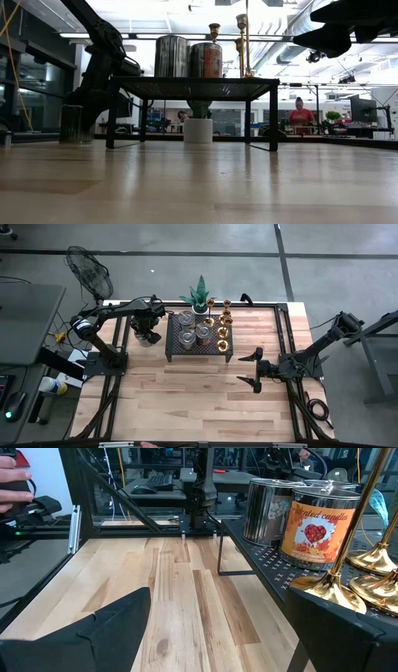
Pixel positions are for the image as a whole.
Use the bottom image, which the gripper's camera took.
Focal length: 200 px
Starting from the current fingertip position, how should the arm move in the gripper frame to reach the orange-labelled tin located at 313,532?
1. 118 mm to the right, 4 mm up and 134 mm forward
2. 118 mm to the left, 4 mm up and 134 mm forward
1.
